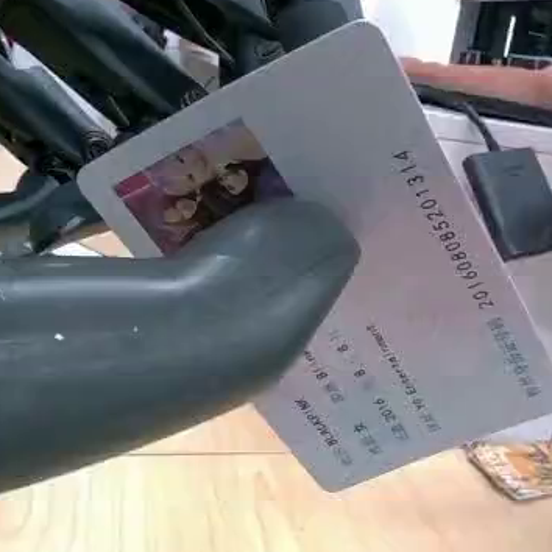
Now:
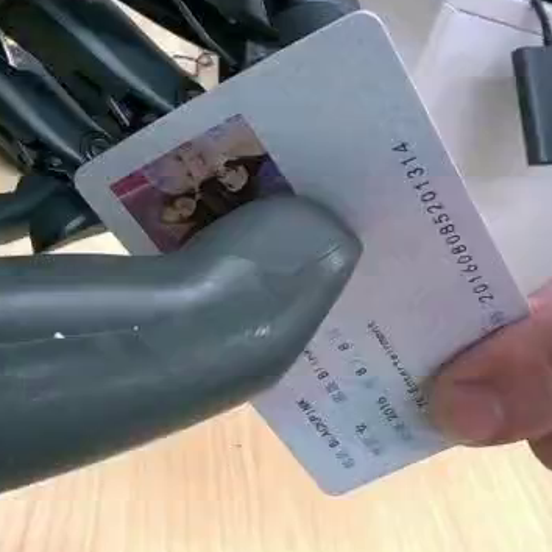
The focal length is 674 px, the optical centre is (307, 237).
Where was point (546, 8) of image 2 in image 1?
[485, 122]
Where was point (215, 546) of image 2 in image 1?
out of view
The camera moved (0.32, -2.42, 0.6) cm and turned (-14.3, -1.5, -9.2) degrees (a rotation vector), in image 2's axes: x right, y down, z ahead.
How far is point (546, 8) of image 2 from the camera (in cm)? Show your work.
In image 1: (485, 122)
Lens distortion: small
Corrected for the turn = (485, 122) rotated by (14.3, 1.5, 9.2) degrees = (549, -29)
Parallax in y = -29 − 8 = -37 px
Pixels from centre = -29 − 237 = -266 px
Depth = (focal length × move down − pixels from centre × move ahead) / parallax = (674 × (-2.42) − (-266) × 0.6) / (-37) = (-1631.08 − (-159.6)) / (-37) = -1471.48 / (-37) = 39.8 cm
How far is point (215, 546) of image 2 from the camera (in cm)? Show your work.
In image 1: out of view, so can't triangulate
Depth by eye ≈ 30.8 cm
